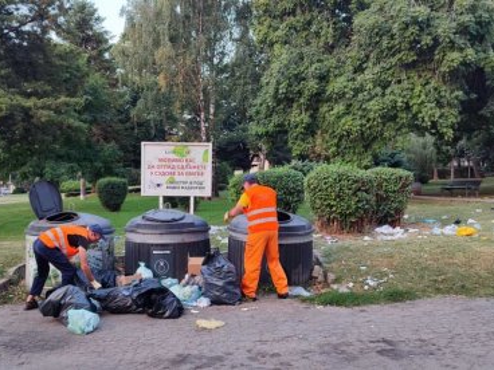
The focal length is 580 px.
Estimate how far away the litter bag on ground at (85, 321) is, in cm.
587.1
